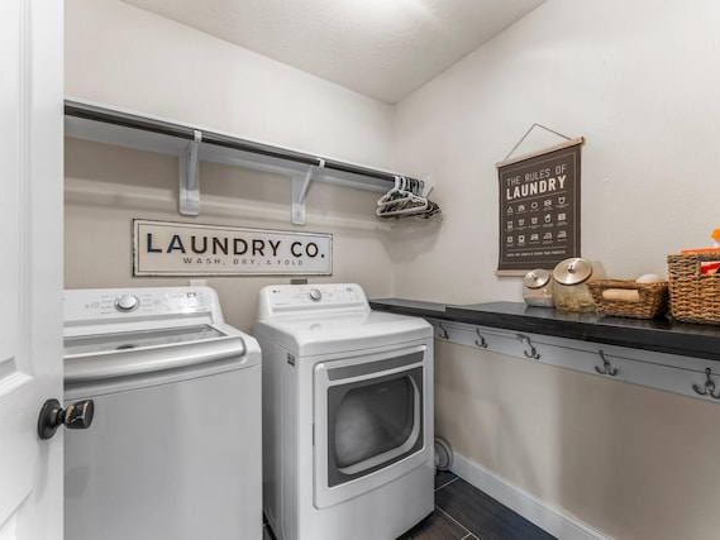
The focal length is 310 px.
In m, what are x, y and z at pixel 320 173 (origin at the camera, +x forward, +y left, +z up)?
(2.01, 0.25, 0.62)

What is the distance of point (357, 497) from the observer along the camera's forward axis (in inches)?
51.3

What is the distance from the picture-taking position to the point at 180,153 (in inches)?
65.1

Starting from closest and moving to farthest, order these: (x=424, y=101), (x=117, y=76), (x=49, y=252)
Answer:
(x=49, y=252), (x=117, y=76), (x=424, y=101)

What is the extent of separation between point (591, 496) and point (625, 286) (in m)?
0.96

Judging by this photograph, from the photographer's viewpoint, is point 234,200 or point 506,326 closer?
point 506,326

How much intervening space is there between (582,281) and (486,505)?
4.20ft

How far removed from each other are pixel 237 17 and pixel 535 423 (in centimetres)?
255

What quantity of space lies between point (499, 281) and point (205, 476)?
5.15ft

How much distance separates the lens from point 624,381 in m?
1.25

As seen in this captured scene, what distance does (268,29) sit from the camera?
1714 mm

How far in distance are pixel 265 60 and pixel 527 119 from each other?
1.56m

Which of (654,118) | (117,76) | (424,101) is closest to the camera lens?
(654,118)

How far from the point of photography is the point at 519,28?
162 centimetres

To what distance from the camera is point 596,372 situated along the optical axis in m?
1.32

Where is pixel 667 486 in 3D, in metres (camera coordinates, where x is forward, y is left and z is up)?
(1.15, -1.12, -0.79)

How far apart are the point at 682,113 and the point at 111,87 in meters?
2.41

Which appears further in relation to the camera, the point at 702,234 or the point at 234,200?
the point at 234,200

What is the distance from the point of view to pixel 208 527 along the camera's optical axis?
3.46ft

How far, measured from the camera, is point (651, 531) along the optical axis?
118 centimetres

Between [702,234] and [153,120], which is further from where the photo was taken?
[153,120]

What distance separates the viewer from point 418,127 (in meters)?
2.26

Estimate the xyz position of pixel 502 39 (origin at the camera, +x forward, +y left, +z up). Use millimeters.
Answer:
(1698, -773, 1245)
